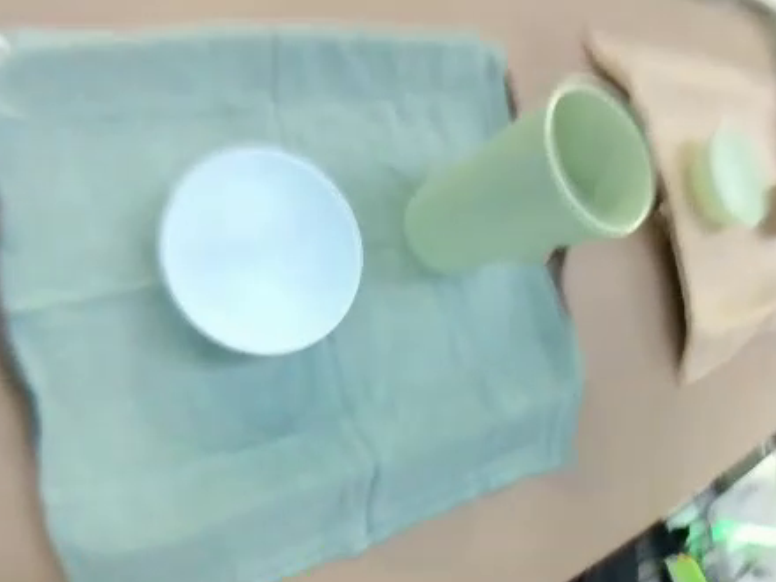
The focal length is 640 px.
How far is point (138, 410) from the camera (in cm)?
33.2
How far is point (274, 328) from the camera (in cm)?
35.0
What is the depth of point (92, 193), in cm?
32.3
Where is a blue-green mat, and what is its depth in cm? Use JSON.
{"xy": [240, 441], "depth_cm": 37.4}
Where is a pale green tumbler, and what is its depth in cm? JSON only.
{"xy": [531, 193], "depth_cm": 33.8}
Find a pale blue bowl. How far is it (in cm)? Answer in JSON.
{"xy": [261, 249], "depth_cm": 35.6}
